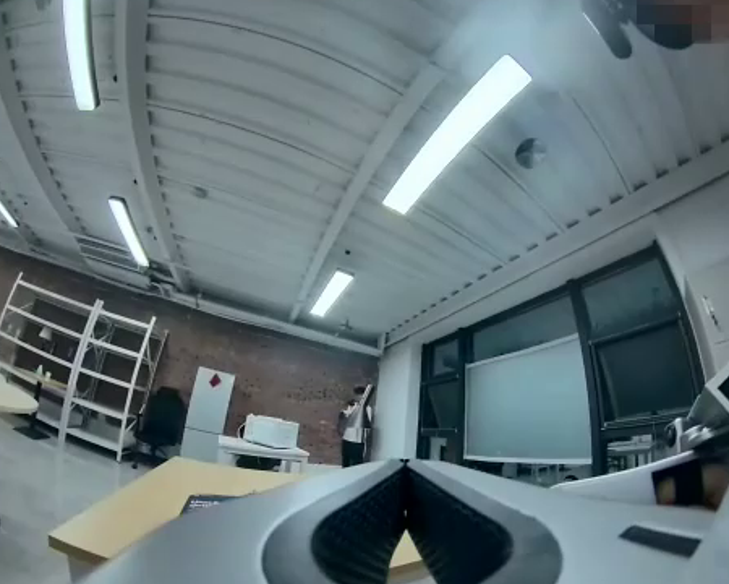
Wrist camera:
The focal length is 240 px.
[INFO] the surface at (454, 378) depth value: 3.17 m
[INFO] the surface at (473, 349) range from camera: 3.17 m
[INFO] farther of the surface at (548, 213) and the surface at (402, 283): The surface at (402, 283)
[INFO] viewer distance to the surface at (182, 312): 3.81 m
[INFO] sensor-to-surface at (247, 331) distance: 4.12 m
